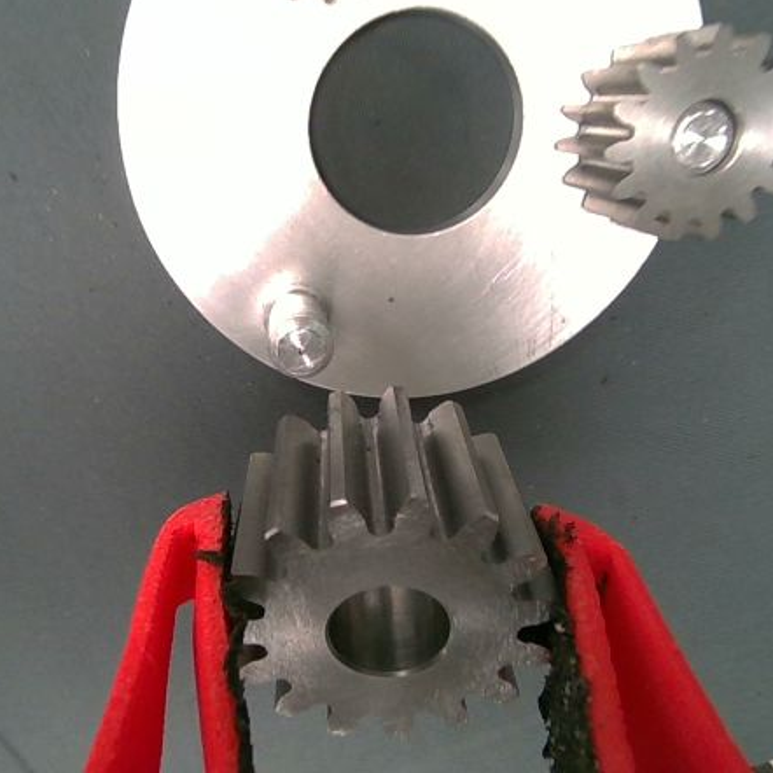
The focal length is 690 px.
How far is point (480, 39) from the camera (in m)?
0.161
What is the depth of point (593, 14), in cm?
15.5
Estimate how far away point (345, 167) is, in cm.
16.9
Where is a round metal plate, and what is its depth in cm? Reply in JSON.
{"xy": [445, 310], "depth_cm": 17.8}
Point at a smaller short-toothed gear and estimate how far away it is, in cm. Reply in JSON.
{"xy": [681, 135], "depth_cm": 14.0}
